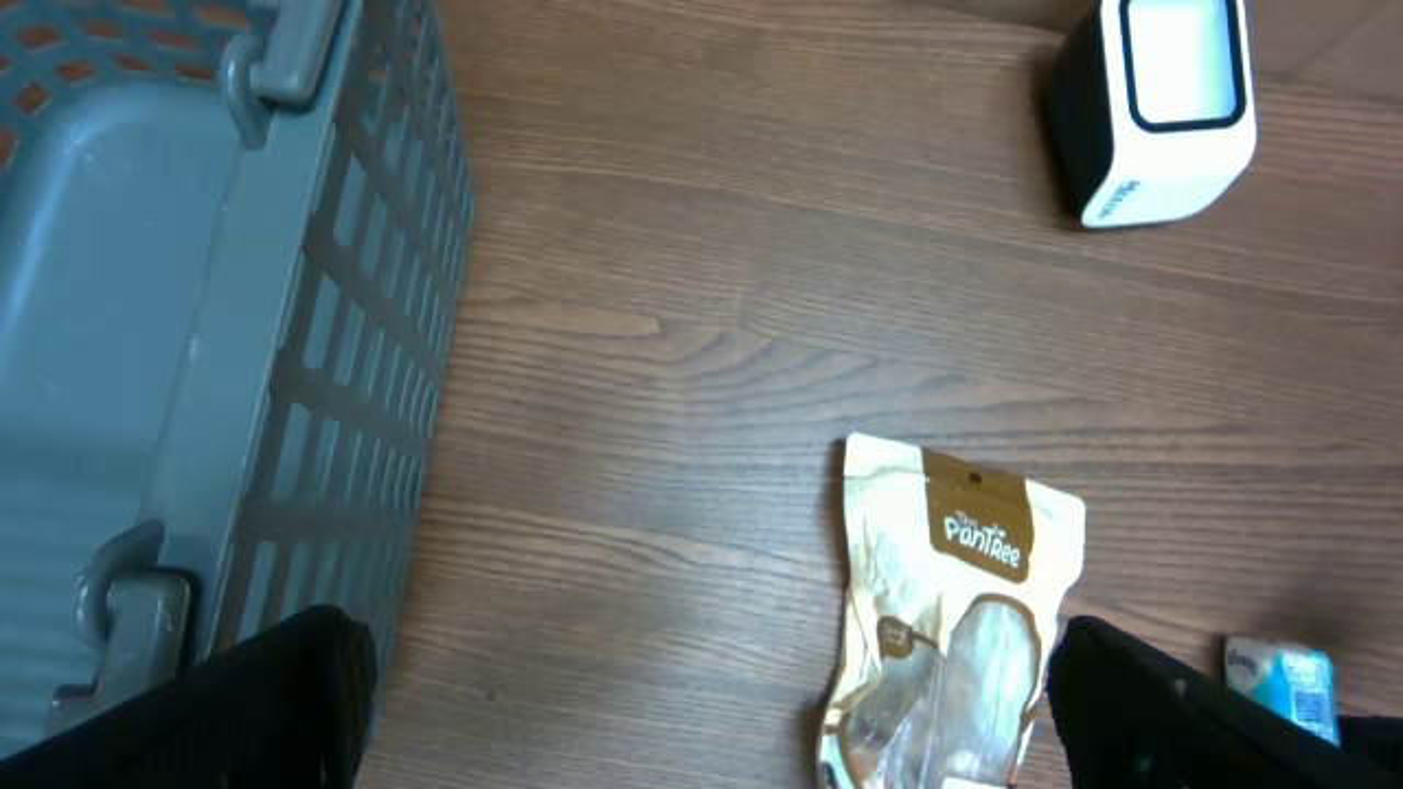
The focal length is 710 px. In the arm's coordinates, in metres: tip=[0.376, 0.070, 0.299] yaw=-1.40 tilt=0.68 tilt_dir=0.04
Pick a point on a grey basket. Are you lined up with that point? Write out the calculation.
Grey basket: pixel (294, 154)
Going straight down, the gripper lands at: (646, 576)
Offset right in the image ≈ -0.088 m
Offset up in the image ≈ 0.100 m
Image right, in the arm's axes = (cos(yaw), sin(yaw)) = (cos(-1.40), sin(-1.40)) = (0.170, -0.985)
Image up, in the arm's axes = (-sin(yaw), cos(yaw)) = (0.985, 0.170)
Move = offset right * image right + offset up * image up = -0.088 * (0.170, -0.985) + 0.100 * (0.985, 0.170) = (0.084, 0.104) m
Target = tip + move = (0.376, 0.070) + (0.084, 0.104) = (0.460, 0.174) m
Distance to move = sqrt(0.084^2 + 0.104^2) = 0.134 m
Lined up (within 0.02 m)? 0.134 >= 0.02, so no
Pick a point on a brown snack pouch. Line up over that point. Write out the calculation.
Brown snack pouch: pixel (967, 535)
Going straight down, the gripper lands at: (646, 576)
Offset right in the image ≈ 0.166 m
Offset up in the image ≈ 0.022 m
Image right, in the arm's axes = (cos(yaw), sin(yaw)) = (cos(-1.40), sin(-1.40)) = (0.170, -0.985)
Image up, in the arm's axes = (-sin(yaw), cos(yaw)) = (0.985, 0.170)
Move = offset right * image right + offset up * image up = 0.166 * (0.170, -0.985) + 0.022 * (0.985, 0.170) = (0.050, -0.160) m
Target = tip + move = (0.376, 0.070) + (0.050, -0.160) = (0.426, -0.090) m
Distance to move = sqrt(0.050^2 + (-0.160)^2) = 0.168 m
Already lined up (within 0.02 m)? 0.168 >= 0.02, so no
